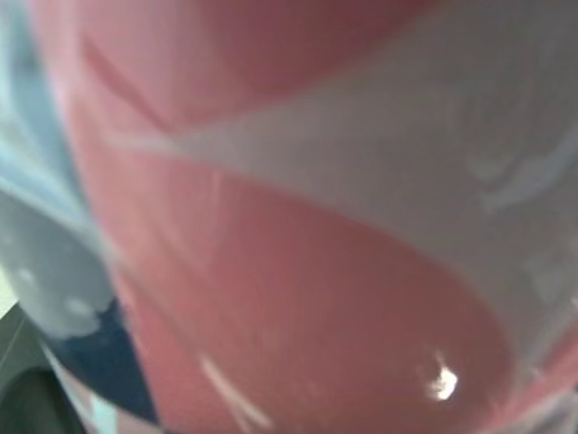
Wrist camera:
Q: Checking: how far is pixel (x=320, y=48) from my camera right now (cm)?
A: ~4.1 centimeters.
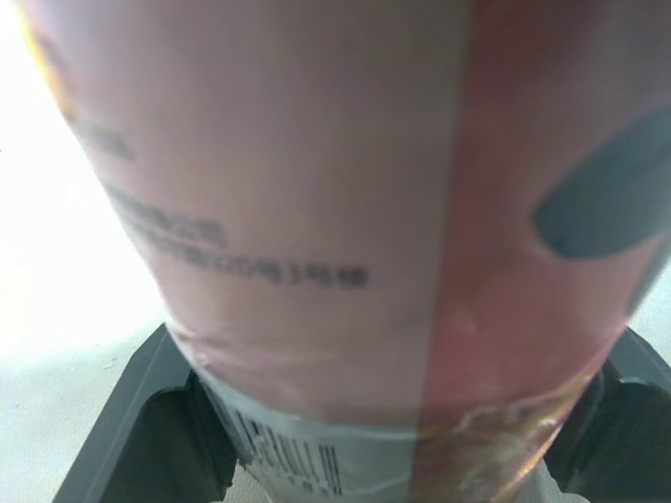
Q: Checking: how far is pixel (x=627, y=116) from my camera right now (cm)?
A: ~4.2 centimeters.
